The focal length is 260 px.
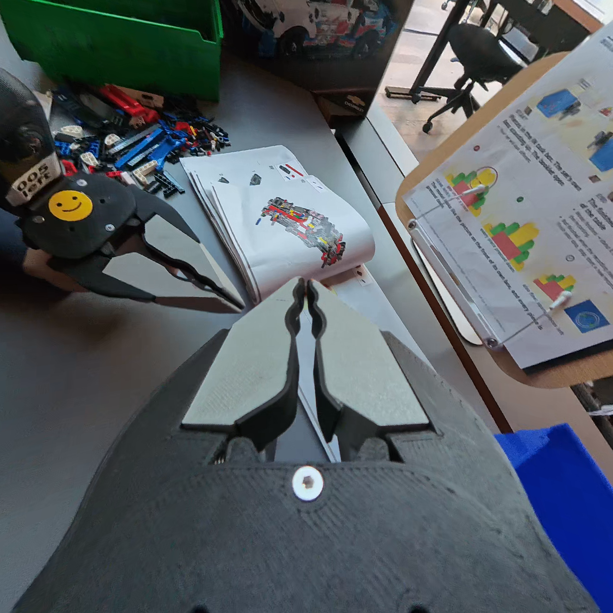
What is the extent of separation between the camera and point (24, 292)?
291mm

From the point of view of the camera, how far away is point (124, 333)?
0.299 m

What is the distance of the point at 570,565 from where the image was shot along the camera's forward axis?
11.70 inches

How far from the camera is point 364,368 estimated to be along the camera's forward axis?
8.0 centimetres

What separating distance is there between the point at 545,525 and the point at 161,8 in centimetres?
103.2

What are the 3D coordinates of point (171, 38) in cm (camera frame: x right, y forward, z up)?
(-20.7, 39.6, 41.2)

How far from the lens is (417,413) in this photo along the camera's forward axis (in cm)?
6.7

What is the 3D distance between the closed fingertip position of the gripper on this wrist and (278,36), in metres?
0.655

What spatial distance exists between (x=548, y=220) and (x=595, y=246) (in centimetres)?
5.2

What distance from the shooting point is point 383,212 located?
491 millimetres

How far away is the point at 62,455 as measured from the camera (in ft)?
0.799

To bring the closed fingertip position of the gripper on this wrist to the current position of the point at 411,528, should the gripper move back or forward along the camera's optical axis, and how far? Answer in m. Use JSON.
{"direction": "back", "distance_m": 0.109}

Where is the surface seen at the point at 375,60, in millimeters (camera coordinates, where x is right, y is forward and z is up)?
(137, 508, 487)

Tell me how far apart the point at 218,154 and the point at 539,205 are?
469 mm

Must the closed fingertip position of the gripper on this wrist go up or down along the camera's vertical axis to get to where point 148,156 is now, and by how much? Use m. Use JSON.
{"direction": "up", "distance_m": 0.216}

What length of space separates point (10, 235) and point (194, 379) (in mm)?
386

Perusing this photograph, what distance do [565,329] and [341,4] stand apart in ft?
2.090

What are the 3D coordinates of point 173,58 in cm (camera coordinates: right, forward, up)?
(-21.8, 42.0, 40.4)

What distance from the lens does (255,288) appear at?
324 mm

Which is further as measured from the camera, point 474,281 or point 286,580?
point 474,281

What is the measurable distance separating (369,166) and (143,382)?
0.544 m

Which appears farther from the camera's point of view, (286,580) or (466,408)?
(466,408)

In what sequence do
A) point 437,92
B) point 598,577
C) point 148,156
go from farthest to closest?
point 437,92
point 148,156
point 598,577

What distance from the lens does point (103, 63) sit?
0.410 metres

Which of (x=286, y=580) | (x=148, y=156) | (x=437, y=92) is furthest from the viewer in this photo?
(x=437, y=92)

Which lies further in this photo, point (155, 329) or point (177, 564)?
point (155, 329)

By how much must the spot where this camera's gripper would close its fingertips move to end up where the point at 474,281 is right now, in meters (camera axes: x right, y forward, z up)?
(0.224, 0.189, 0.020)
